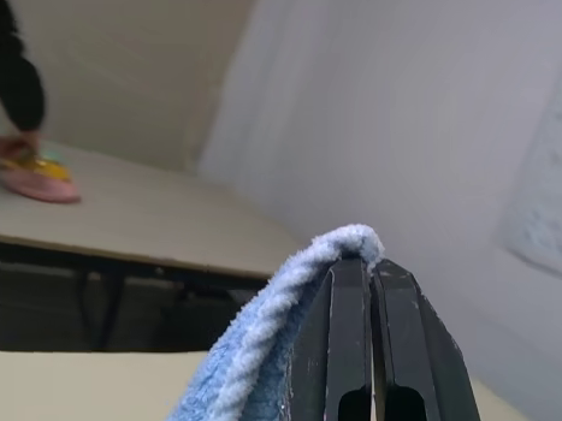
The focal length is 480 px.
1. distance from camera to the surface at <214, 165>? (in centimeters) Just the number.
197
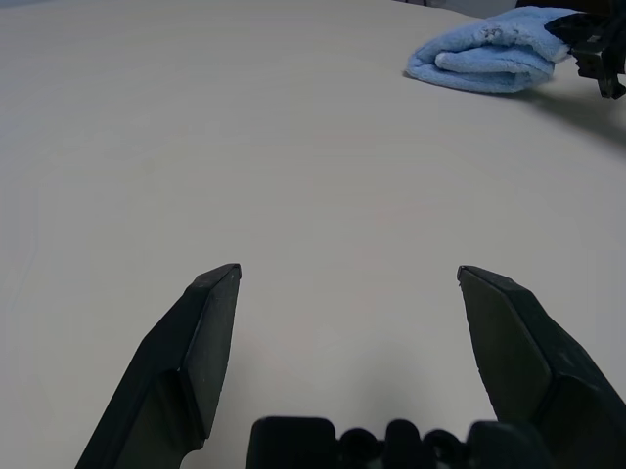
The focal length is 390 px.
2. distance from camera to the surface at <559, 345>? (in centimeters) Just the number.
8
